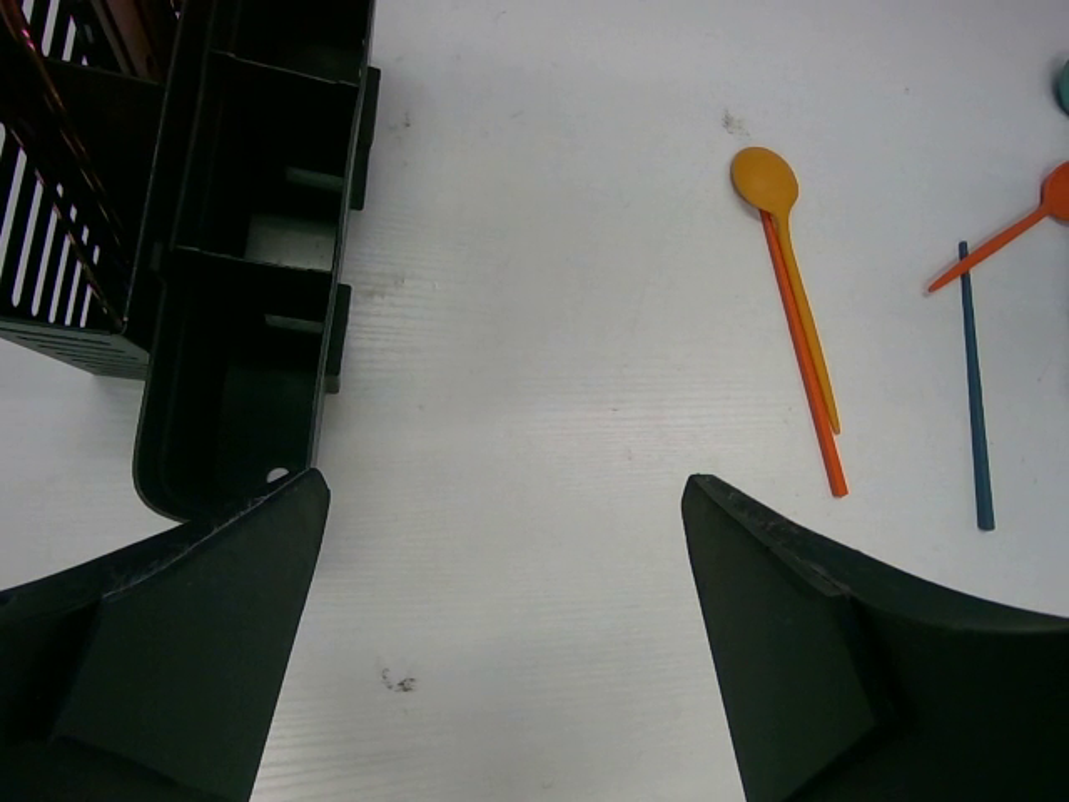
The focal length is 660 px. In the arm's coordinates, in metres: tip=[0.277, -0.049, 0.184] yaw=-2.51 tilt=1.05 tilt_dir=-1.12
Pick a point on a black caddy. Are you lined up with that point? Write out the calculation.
Black caddy: at (249, 335)
Going straight down, the gripper lands at: (410, 495)
Error right in the image ≈ -0.075 m
Error up in the image ≈ 0.071 m
Image right, in the arm's axes = (cos(yaw), sin(yaw)) = (cos(-2.51), sin(-2.51)) = (-0.807, -0.590)
Image up, in the arm's axes = (-sin(yaw), cos(yaw)) = (0.590, -0.807)
Move = error right × image right + error up × image up = -0.075 × (-0.807, -0.590) + 0.071 × (0.590, -0.807) = (0.102, -0.013) m
Goal = tip + move = (0.277, -0.049) + (0.102, -0.013) = (0.379, -0.062) m
Distance to move = √(0.102² + (-0.013)²) = 0.103 m
Lined up (within 0.02 m)? 0.103 ≥ 0.02, so no
